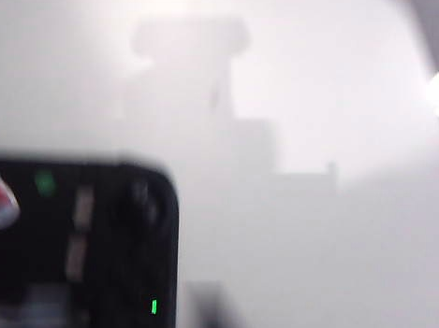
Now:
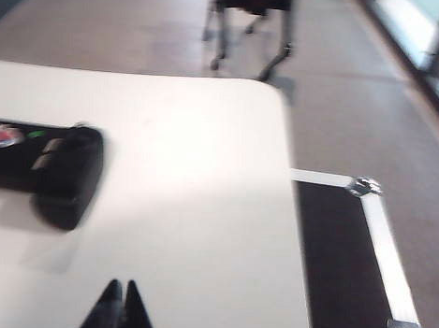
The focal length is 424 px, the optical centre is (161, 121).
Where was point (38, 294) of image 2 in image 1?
out of view
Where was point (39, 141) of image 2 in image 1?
[58, 203]
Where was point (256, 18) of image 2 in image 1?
out of view
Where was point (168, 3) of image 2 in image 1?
out of view
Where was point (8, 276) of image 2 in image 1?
out of view
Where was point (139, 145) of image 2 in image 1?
[217, 156]
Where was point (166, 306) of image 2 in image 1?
out of view
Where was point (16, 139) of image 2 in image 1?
[14, 205]
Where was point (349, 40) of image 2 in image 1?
out of view
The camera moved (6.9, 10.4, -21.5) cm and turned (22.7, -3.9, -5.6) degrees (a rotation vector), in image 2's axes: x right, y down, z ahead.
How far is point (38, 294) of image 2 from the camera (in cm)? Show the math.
Match in image 1: out of view, so can't triangulate
Depth by eye ≈ 31.0 cm
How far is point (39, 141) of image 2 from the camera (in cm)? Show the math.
Match in image 1: (58, 203)
Lens distortion: small
Without the rotation = (58, 203) rotated by (-22.7, 3.9, 5.6) degrees = (56, 388)
Disparity in y = 388 - 141 = 247 px
Pixels from centre = 388 - 121 = 267 px
Depth = (focal length × move down - pixels from centre × move ahead) / disparity = (424 × 10.4 - 267 × (-21.5)) / 247 = (4409.6 - (-5740.5)) / 247 = 10150.1 / 247 = 41.1 cm
